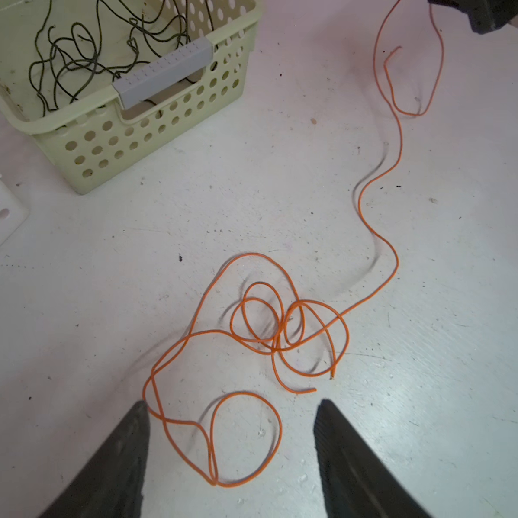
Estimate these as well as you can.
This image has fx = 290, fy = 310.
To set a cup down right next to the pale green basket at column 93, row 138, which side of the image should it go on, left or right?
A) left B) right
A
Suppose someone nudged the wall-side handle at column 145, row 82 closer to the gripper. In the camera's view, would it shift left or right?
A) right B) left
A
